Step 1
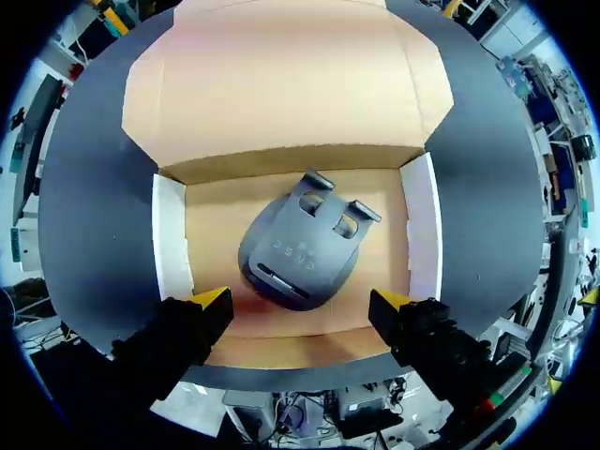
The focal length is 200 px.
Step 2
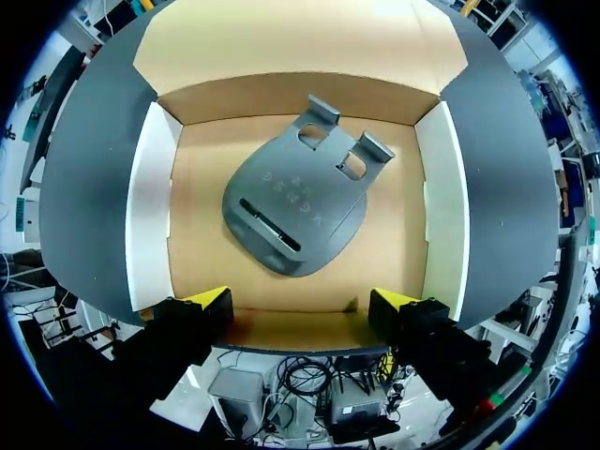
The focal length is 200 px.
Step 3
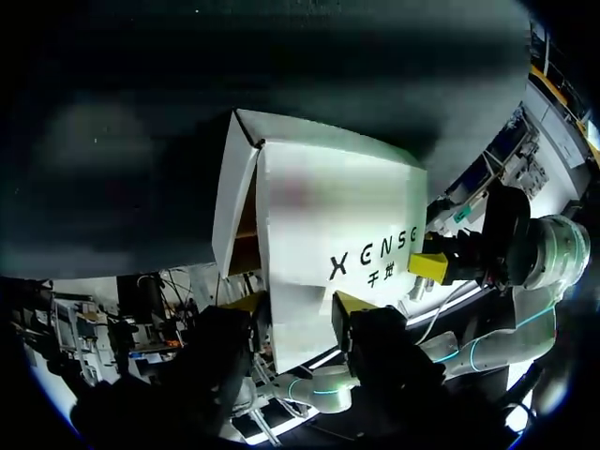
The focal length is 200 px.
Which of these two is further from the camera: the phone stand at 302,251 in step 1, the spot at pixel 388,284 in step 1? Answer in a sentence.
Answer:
Of the two, the phone stand at 302,251 in step 1 and the spot at pixel 388,284 in step 1, the farther is the spot at pixel 388,284 in step 1.
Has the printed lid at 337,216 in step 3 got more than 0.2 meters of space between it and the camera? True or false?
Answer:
false
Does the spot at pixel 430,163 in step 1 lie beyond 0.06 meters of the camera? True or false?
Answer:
true
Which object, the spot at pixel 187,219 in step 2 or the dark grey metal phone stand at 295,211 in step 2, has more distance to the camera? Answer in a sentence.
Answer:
Depth comparison of the spot at pixel 187,219 in step 2 and the dark grey metal phone stand at 295,211 in step 2: the farther is the spot at pixel 187,219 in step 2.
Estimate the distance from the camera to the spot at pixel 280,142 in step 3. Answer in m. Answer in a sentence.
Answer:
The spot at pixel 280,142 in step 3 appears at a camera distance of 0.081 meters.
